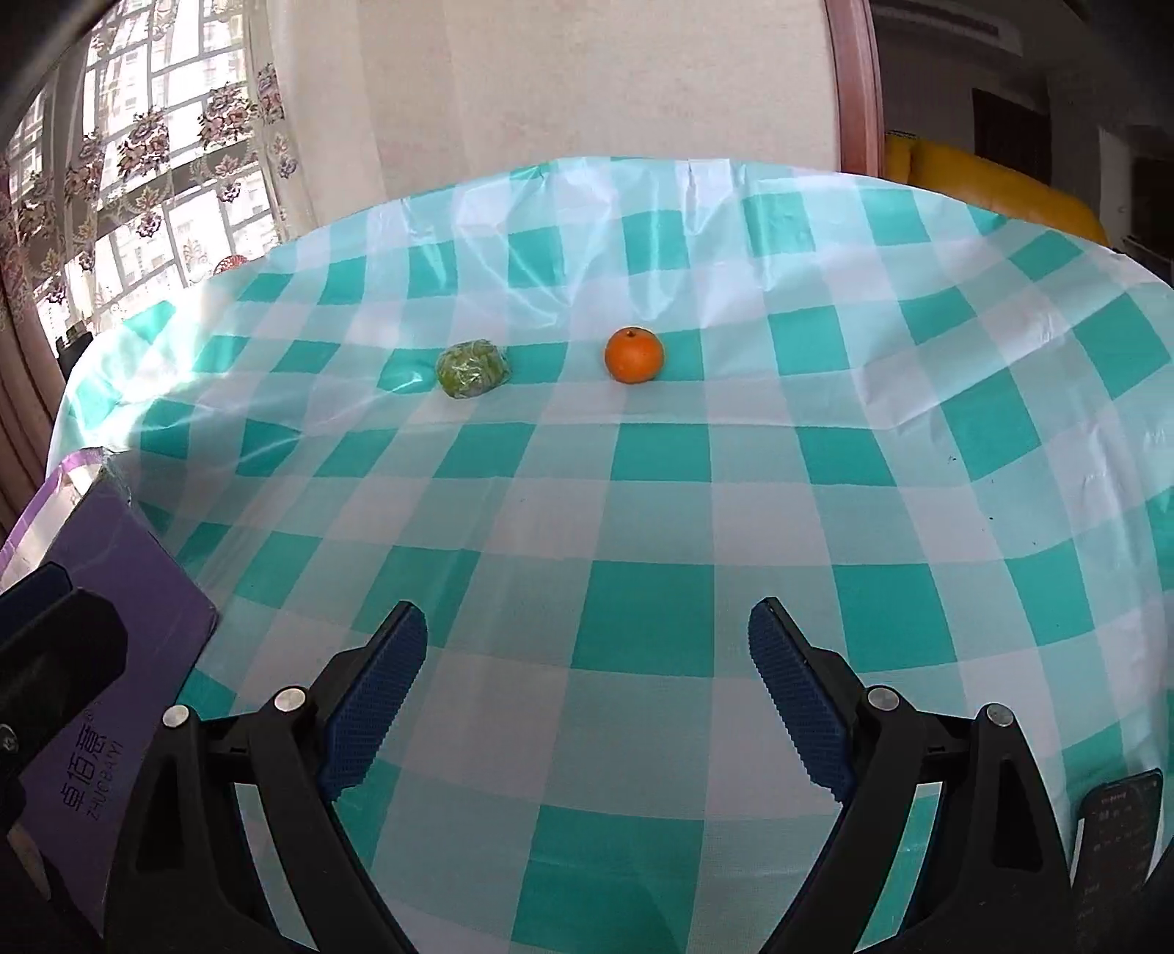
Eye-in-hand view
- camera proximity the yellow seat at column 910, row 164 vs the orange: the orange
